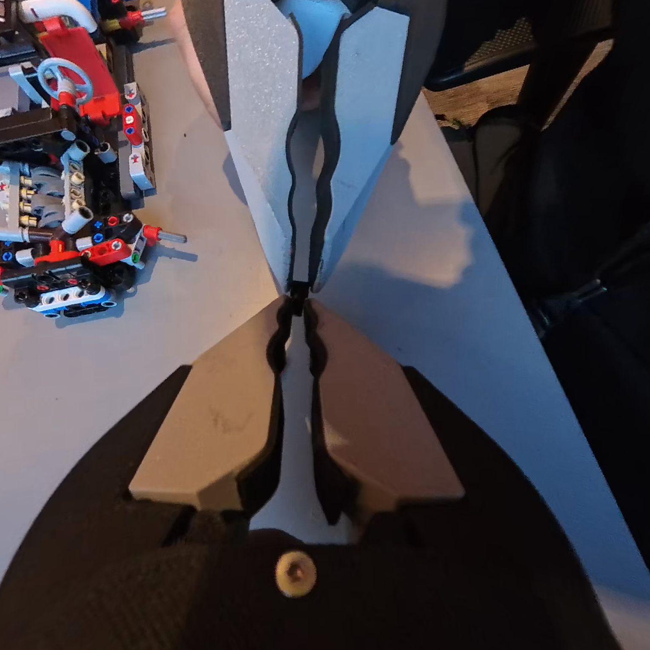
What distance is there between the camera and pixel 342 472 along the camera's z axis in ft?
0.22

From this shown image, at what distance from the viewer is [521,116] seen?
1.072 feet

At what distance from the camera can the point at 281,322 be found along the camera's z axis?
0.378 feet

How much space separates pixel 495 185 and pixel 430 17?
0.712 ft

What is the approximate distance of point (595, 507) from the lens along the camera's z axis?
16.6 centimetres

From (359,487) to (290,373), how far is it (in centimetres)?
11.7

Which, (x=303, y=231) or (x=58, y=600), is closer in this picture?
(x=58, y=600)

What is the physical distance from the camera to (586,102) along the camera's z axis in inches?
8.18

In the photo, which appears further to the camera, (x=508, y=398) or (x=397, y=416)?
(x=508, y=398)

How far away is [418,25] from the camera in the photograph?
12.8 cm

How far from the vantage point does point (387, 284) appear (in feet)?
0.64

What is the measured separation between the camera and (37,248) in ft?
0.55

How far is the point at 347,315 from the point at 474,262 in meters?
0.08

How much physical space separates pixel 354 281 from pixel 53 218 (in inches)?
6.29

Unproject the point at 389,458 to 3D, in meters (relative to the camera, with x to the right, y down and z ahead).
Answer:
(0.013, 0.028, 0.071)

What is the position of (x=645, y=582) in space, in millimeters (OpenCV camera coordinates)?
(138, 112, 158)

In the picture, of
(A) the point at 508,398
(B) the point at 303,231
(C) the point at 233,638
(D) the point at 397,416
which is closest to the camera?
(C) the point at 233,638

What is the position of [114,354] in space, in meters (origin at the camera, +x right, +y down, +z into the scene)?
(-0.116, 0.016, 0.181)

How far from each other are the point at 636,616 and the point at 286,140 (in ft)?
0.80

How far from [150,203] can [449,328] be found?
191 mm

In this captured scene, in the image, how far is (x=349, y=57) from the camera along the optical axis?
12.4 centimetres

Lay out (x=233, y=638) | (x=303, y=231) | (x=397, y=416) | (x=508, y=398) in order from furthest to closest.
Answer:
(x=303, y=231), (x=508, y=398), (x=397, y=416), (x=233, y=638)

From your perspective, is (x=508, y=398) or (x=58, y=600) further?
(x=508, y=398)
